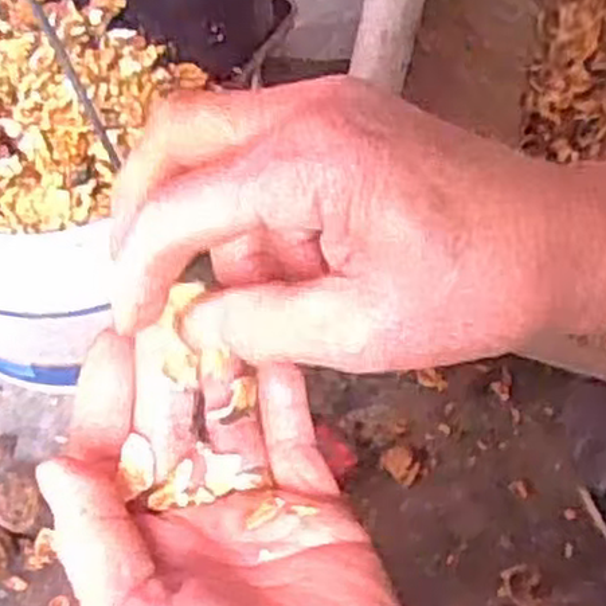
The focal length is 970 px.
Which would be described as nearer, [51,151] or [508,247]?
[508,247]

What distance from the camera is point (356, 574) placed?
243 mm

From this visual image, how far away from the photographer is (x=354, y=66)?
1.885 ft

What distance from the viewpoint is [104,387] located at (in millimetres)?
271

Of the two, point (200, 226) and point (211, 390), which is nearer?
point (200, 226)

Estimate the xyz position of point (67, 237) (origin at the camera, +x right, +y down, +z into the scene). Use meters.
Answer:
(-0.109, -0.031, 0.450)

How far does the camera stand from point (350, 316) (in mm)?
227

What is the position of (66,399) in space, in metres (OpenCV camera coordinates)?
(-0.142, 0.058, 0.581)

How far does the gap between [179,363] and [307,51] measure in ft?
1.383

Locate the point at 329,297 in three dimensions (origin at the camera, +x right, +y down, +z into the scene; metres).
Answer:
(0.006, -0.001, 0.231)

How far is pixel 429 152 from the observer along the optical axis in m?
0.221

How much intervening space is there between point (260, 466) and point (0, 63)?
27.9 centimetres

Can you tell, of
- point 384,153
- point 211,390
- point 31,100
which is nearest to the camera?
point 384,153

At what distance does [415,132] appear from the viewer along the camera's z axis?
227 millimetres

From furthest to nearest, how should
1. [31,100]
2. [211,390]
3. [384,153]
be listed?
[31,100], [211,390], [384,153]

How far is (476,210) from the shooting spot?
0.718 feet

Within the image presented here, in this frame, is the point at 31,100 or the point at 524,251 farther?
the point at 31,100

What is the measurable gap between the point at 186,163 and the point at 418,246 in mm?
65

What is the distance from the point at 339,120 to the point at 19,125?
28.2cm

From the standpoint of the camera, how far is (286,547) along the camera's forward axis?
252 mm

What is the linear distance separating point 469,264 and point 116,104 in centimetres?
28.6

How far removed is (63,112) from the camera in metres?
0.462

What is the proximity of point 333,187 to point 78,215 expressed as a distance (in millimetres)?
258
